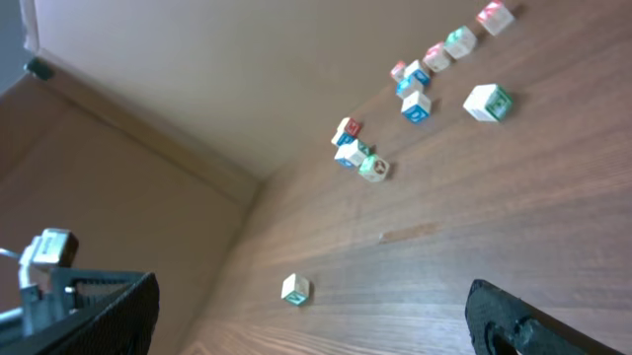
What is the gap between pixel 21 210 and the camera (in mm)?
842

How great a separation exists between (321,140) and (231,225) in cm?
43.5

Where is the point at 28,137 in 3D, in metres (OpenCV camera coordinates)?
(-0.807, -0.110, 0.899)

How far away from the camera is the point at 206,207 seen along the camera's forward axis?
1.048 metres

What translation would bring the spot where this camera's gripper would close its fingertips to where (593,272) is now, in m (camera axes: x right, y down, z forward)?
(0.187, 0.029, 0.116)

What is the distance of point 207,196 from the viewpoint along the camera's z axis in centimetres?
106.3

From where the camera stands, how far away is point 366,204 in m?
0.495

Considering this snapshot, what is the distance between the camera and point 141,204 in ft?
3.184

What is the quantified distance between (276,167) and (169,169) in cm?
35.0

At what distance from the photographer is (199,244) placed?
998mm

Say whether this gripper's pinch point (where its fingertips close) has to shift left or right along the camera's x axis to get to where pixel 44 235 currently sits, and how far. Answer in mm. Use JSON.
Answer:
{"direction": "left", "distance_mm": 298}

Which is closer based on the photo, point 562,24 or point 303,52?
point 562,24

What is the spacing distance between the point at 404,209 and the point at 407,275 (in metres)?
0.095

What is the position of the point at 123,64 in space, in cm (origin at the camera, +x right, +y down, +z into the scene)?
(-53.2, -31.5, 89.4)

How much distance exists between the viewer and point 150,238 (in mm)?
949

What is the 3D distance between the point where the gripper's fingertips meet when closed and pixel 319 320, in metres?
0.370

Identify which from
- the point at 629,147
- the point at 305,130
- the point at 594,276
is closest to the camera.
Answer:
the point at 594,276

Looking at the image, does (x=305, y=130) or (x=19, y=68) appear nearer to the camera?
(x=305, y=130)

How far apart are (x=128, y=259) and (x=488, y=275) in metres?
0.941

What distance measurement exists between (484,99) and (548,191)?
13.1 cm

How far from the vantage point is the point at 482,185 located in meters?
0.329

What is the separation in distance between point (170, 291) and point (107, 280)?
676 mm

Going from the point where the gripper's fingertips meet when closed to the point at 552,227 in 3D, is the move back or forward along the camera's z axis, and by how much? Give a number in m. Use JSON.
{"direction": "forward", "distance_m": 0.154}

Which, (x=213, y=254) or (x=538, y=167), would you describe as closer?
(x=538, y=167)

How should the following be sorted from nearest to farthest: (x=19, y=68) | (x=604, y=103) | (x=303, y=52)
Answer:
(x=604, y=103) < (x=303, y=52) < (x=19, y=68)

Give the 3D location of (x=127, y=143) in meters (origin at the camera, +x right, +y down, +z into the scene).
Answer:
(-0.588, -0.105, 1.011)

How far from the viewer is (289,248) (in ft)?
2.112
